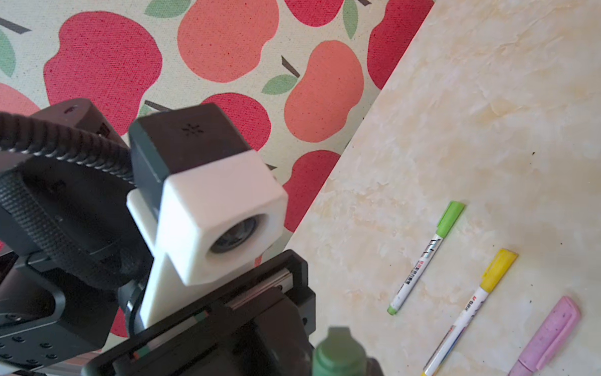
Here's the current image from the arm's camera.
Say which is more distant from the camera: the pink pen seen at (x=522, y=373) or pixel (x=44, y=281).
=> The pink pen seen at (x=522, y=373).
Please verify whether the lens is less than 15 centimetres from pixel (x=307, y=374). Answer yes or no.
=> Yes.
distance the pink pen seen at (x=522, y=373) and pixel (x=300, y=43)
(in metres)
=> Approx. 0.548 metres.
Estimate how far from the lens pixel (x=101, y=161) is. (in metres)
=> Approx. 0.121 metres.
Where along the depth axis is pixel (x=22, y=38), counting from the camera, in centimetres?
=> Approx. 50.9 centimetres.
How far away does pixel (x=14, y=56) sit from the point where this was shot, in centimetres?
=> Approx. 51.3 centimetres.
